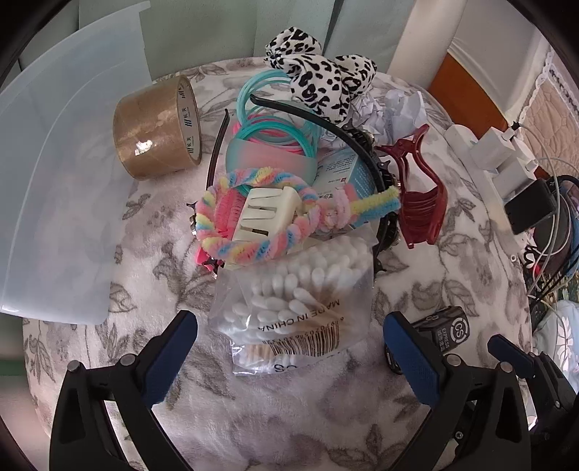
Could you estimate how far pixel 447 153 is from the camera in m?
0.212

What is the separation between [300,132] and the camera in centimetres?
14.5

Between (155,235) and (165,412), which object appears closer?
(165,412)

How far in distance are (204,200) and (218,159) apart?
0.094m

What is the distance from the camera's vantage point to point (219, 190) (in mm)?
117

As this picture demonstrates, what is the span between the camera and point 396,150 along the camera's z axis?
12.5 cm

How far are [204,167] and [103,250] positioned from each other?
122 mm

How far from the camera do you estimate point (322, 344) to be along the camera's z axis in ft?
0.307

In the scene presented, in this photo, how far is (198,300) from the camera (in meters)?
0.140

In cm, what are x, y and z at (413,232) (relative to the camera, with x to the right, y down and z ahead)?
(6.4, -0.8, 10.2)

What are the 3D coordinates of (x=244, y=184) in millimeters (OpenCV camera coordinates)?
(-28, -40, 134)

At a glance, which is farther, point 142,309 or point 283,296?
point 142,309

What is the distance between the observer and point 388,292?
147mm

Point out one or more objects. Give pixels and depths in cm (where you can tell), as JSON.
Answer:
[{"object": "car", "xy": [445, 330], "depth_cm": 11.3}, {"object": "clear plastic bin", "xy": [62, 174]}, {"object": "rainbow scrunchie", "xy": [261, 214], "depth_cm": 11.3}, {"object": "leopard bow", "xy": [318, 78], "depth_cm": 9.4}, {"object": "tape roll", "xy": [157, 130], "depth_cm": 12.0}]

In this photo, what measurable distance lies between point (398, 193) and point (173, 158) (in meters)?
0.153

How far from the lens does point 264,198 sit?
0.117 metres

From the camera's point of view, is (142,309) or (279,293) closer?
(279,293)

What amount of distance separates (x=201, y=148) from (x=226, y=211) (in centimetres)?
10.0
